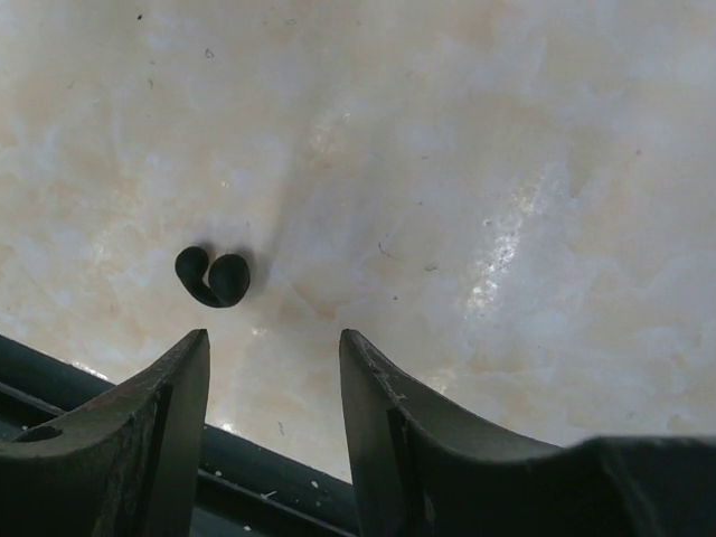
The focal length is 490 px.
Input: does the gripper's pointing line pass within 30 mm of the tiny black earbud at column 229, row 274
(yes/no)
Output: Yes
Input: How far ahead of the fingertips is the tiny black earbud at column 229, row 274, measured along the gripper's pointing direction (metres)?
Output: 0.028 m
